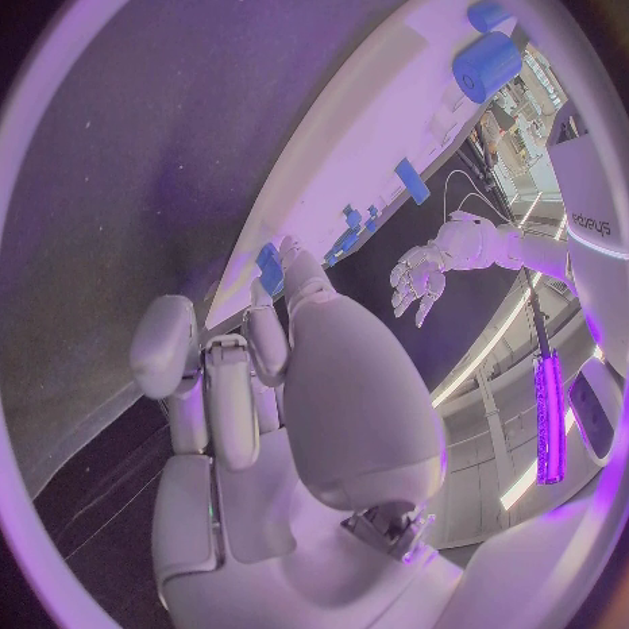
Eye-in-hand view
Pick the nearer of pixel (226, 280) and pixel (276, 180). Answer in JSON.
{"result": "pixel (276, 180)"}

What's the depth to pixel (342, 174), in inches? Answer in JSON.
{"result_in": 3.5}

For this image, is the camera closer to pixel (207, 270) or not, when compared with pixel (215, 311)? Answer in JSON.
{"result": true}

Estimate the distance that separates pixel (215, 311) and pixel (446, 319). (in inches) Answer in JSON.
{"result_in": 59.2}

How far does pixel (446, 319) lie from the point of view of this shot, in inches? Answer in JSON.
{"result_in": 46.5}

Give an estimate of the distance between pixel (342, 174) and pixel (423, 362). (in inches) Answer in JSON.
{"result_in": 60.5}

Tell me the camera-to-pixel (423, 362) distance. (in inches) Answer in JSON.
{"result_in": 51.4}

